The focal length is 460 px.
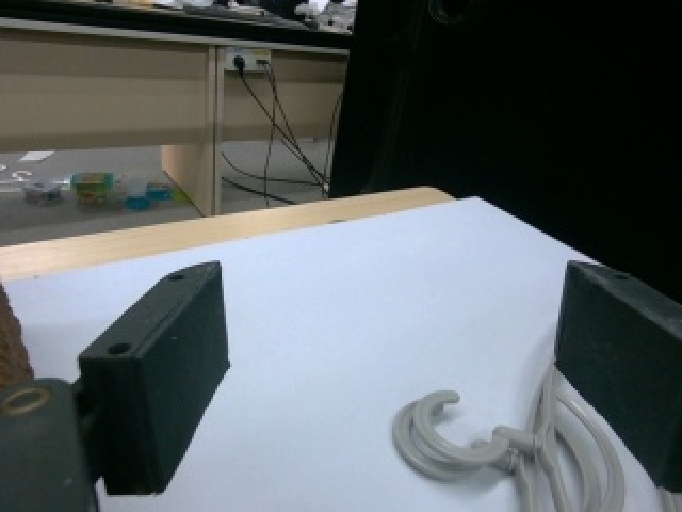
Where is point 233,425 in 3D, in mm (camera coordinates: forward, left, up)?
(307, 71, -112)

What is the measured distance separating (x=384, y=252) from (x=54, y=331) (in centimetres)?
33.9

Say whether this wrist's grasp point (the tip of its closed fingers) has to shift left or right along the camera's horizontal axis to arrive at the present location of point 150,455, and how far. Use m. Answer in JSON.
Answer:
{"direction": "left", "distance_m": 0.042}

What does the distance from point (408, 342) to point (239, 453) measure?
0.591ft

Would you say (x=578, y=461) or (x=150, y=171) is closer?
(x=578, y=461)

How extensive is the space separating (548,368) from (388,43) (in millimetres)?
1357

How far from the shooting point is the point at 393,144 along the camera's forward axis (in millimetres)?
1597

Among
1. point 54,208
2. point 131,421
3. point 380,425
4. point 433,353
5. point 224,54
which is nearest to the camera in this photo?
point 131,421

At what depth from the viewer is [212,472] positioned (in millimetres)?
276

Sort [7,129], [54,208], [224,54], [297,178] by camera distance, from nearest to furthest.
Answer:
[7,129] < [224,54] < [54,208] < [297,178]

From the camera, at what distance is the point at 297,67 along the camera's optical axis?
1.882m

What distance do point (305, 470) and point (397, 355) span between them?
13.8 centimetres

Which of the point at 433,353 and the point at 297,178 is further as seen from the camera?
the point at 297,178

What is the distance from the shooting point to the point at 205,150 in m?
1.900

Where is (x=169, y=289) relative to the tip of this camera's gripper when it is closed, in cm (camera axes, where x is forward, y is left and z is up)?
(-2.6, 4.5, 0.1)

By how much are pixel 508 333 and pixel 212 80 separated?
5.233 feet

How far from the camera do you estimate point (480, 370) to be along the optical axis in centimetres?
39.4

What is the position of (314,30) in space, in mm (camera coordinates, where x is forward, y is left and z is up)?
(1708, 98, 832)

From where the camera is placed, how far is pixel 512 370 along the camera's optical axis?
15.80 inches

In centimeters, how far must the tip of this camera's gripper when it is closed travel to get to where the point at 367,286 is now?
36.8

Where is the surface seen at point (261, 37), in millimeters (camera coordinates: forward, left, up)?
(1656, 285, 781)

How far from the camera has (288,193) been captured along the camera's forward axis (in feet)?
7.384

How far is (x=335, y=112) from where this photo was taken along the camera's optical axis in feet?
6.875

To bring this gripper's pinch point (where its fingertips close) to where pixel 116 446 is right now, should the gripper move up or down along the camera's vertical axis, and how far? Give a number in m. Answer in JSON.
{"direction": "down", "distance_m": 0.021}

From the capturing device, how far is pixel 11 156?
85.30 inches

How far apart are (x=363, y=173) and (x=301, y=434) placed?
1512 mm

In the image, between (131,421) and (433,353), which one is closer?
(131,421)
